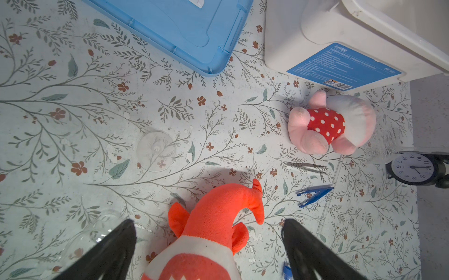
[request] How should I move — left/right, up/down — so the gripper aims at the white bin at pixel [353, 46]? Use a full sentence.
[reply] To point right at the white bin, I need to shift 22.3 centimeters right and 9.8 centimeters up.
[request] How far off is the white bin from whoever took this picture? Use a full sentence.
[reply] In camera coordinates, the white bin has a depth of 24.3 centimeters.
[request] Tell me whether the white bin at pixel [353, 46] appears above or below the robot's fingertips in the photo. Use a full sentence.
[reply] The white bin at pixel [353, 46] appears above the robot's fingertips in the photo.
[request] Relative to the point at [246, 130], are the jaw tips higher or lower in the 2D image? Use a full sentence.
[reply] The jaw tips are lower in the 2D image.
